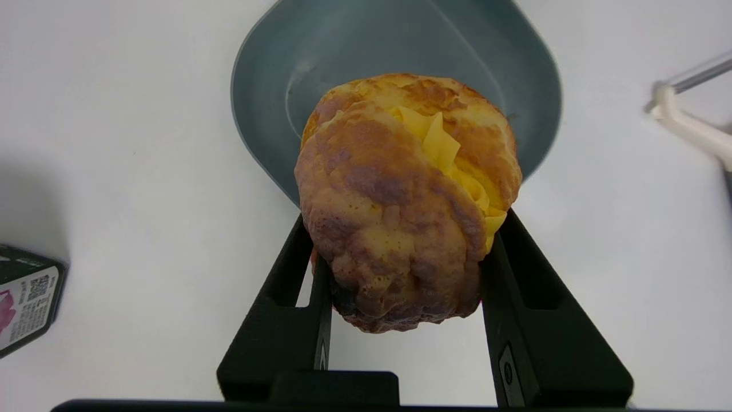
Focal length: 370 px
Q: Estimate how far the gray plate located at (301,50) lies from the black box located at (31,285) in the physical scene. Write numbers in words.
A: One hundred sixty-four millimetres.
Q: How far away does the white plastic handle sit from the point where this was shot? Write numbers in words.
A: Two hundred five millimetres.
